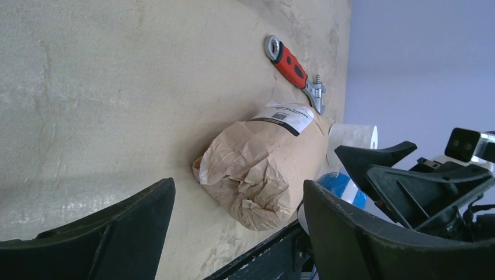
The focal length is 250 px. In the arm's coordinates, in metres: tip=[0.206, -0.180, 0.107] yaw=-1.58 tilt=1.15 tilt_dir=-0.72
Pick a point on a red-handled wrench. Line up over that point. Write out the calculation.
Red-handled wrench: at (282, 58)
Where the gripper would land: (137, 164)
Gap right in the image ≈ 0.222 m
Gap up in the image ≈ 0.129 m
Image right, in the arm's axes = (cos(yaw), sin(yaw)) = (cos(-1.58), sin(-1.58)) = (-0.009, -1.000)
Image up, in the arm's axes = (-sin(yaw), cos(yaw)) = (1.000, -0.009)
Move = gap right × image right + gap up × image up = 0.222 × (-0.009, -1.000) + 0.129 × (1.000, -0.009) = (0.127, -0.223) m
New position = tip + move = (0.206, -0.180) + (0.127, -0.223) = (0.333, -0.403) m
Length of the move = √(0.127² + (-0.223)²) = 0.257 m
Lined up before moving (within 0.02 m)? 0.257 ≥ 0.02, so no
